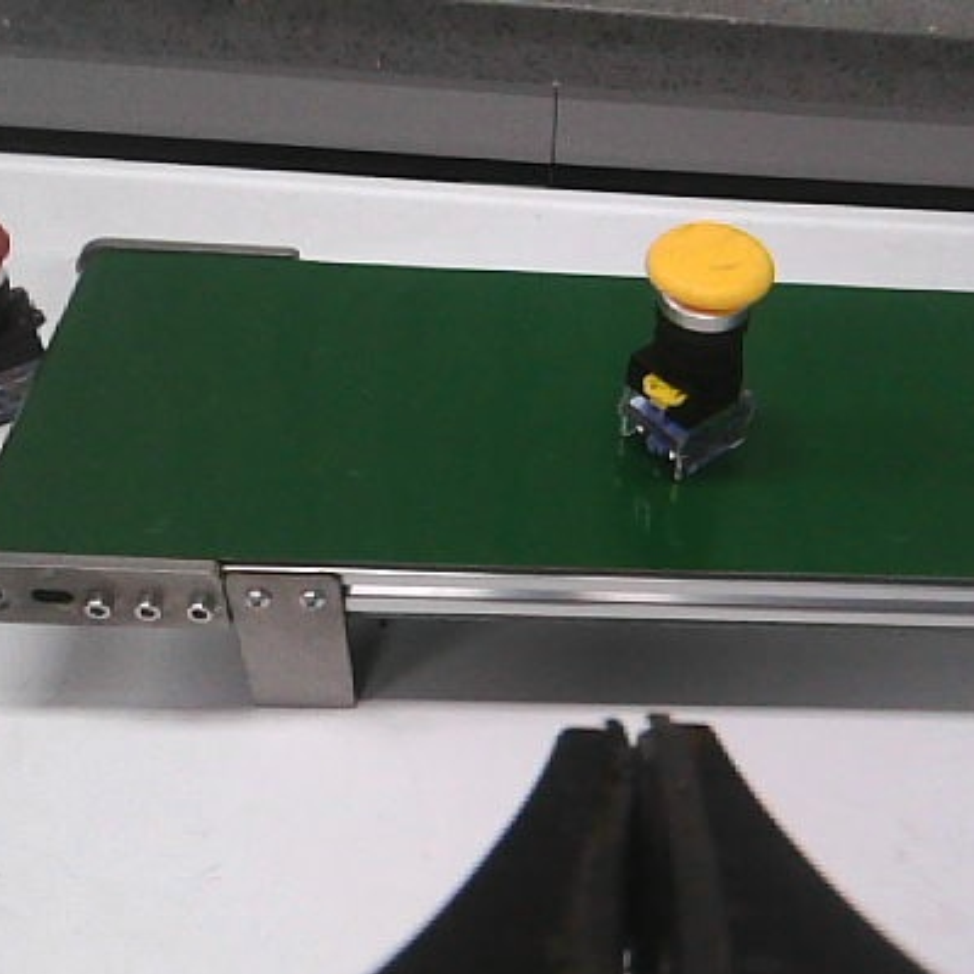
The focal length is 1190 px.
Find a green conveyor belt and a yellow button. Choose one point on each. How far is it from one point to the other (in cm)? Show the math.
Green conveyor belt: pixel (237, 407), depth ≈ 39.4 cm
Yellow button: pixel (714, 269), depth ≈ 35.2 cm
Gap in the image plane ≈ 15.9 cm
Depth gap = 39.4 - 35.2 = 4.2 cm
Distance = √(gap in the image plane² + depth gap²) = √(15.9² + 4.2²) = 16.4 cm
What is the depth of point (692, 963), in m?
0.078
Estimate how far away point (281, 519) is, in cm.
36.3
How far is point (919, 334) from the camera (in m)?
0.451
